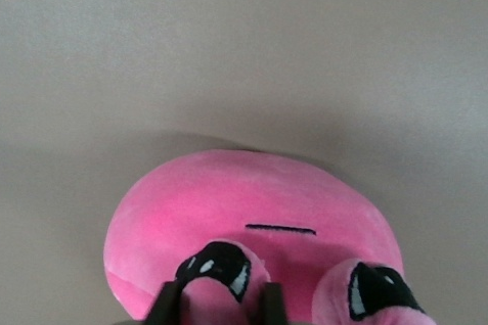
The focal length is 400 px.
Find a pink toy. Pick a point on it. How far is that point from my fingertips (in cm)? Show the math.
Where the fingertips would meet: pixel (220, 319), depth ≈ 16.4 cm
Pink toy: pixel (225, 222), depth ≈ 19.9 cm
Forward = object depth - fingertip depth = 19.9 - 16.4 = 3.5 cm
Right of the fingertips ≈ 0.0 cm
Down from the fingertips ≈ -3.6 cm
Total distance = sqrt(forward^2 + right^2 + down^2) = sqrt(3.5^2 + 0.0^2 + (-3.6)^2) = 5.0 cm
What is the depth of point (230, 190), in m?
0.21
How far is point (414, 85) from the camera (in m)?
0.31
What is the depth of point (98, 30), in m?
0.28
